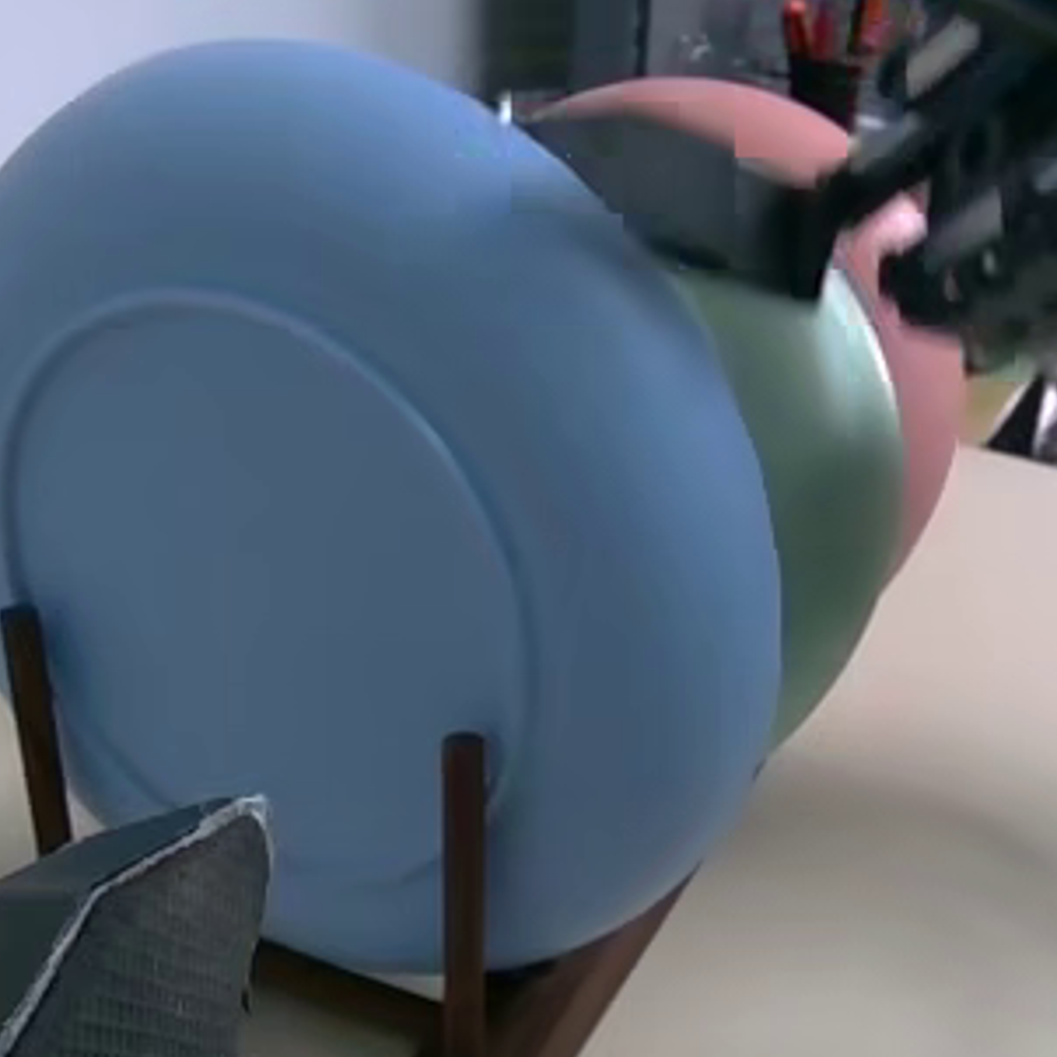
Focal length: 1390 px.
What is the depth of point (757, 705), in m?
0.249
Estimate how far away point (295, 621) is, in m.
0.244
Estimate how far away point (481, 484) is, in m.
0.218
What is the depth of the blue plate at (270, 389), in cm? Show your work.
Actual size ≈ 16.8 cm
Endpoints: (74, 106), (633, 911)
Size in the image = sqrt((633 - 74)^2 + (911 - 106)^2) = 980 px
Depth = focal length * actual size / size in the image = 1390 * 16.8 / 980 = 23.8 cm
